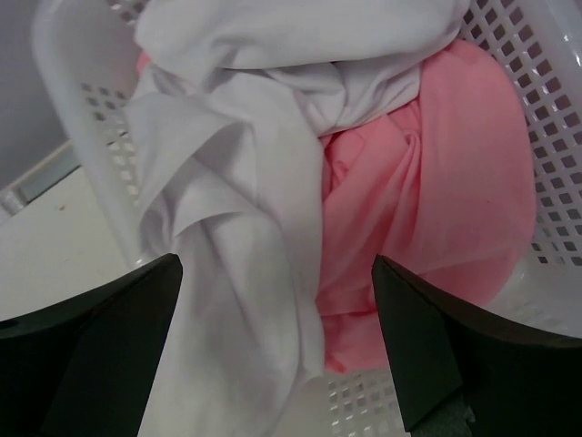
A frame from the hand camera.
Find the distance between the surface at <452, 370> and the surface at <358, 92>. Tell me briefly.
The straight-line distance between the surface at <452, 370> and the surface at <358, 92> is 6.6 inches.
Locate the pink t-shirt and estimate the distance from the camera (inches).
<427, 191>, 8.1 inches
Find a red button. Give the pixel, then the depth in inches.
I'd need a view that shows the red button, and this one doesn't.
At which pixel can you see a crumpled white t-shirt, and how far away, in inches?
<246, 209>, 8.1 inches
